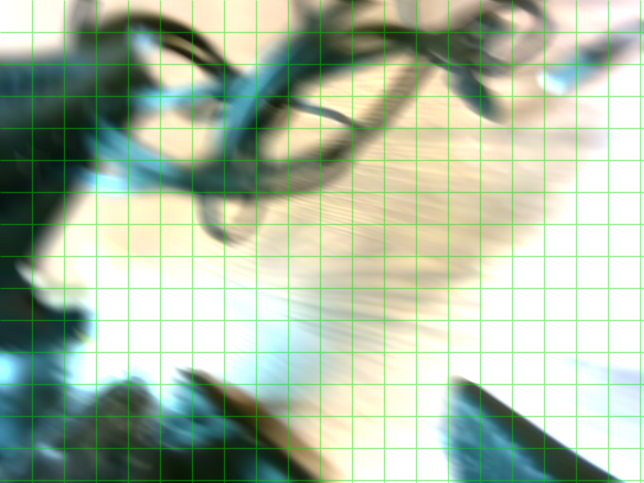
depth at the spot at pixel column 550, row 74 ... 25.7 cm
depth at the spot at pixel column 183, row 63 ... 60.1 cm
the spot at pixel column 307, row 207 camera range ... 39.5 cm
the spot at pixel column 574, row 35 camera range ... 25.0 cm
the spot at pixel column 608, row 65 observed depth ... 23.7 cm
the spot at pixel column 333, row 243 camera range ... 36.9 cm
